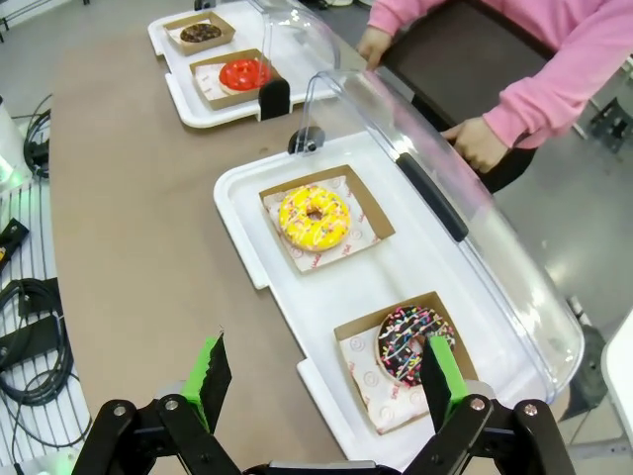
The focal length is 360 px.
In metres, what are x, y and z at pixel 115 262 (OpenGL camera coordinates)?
(-0.270, -0.022, -0.427)

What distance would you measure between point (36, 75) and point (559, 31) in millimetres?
2727

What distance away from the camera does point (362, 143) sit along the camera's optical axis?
1.851 ft

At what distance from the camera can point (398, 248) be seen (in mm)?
488

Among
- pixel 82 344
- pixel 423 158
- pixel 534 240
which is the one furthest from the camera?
pixel 534 240

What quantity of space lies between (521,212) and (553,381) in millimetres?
1913

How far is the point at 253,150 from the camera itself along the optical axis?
54.5 centimetres

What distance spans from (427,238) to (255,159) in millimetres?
286

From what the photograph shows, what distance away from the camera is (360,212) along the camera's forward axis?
1.644ft

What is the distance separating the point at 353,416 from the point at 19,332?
57.9 centimetres

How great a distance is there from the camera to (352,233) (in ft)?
1.59

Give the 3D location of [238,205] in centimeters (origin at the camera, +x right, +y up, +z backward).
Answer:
(-10.7, 5.6, -47.8)

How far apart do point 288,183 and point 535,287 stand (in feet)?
1.09

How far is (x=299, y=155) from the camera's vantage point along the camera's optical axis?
0.51 meters

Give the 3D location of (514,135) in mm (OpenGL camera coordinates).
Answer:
(306, 173, -478)

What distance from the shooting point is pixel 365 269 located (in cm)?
46.6

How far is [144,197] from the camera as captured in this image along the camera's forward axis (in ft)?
1.57

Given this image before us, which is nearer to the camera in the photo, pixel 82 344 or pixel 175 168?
pixel 82 344

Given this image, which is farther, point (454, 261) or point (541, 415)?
point (454, 261)

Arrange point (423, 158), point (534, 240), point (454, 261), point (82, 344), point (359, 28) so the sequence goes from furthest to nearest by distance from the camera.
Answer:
point (359, 28) > point (534, 240) > point (454, 261) > point (82, 344) > point (423, 158)

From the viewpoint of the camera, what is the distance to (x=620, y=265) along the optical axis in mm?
1775

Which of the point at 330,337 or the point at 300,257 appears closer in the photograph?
the point at 330,337

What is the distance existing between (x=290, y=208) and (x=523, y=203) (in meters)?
1.92
